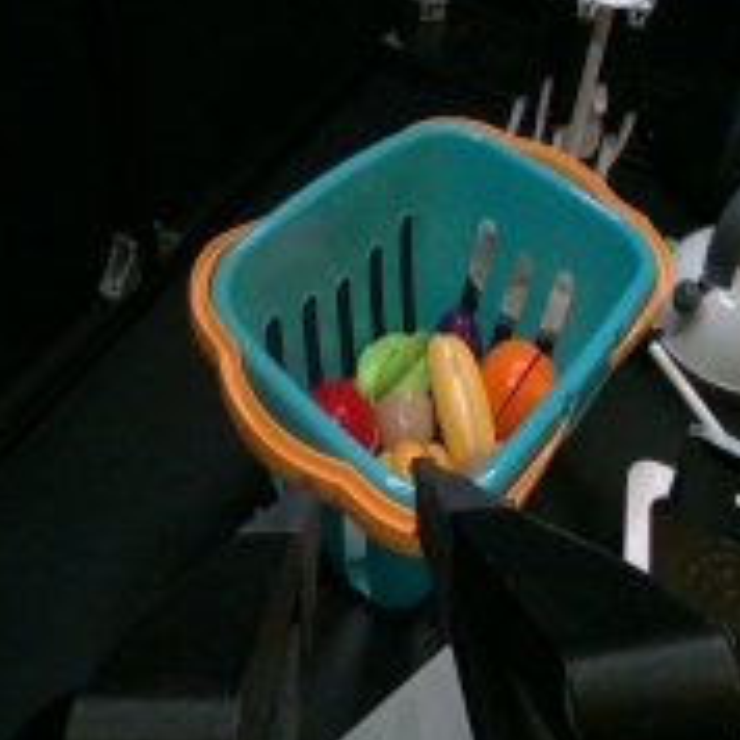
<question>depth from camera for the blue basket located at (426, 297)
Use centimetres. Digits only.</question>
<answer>50.1</answer>
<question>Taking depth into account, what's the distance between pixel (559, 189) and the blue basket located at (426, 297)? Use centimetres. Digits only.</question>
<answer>11.6</answer>
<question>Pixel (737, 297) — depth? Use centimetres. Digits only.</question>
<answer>51.7</answer>
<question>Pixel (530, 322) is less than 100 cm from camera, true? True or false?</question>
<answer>true</answer>
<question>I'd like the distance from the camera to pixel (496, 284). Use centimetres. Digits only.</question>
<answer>48.1</answer>
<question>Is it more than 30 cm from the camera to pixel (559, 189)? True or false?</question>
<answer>true</answer>
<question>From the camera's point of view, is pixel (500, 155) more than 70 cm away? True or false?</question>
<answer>false</answer>
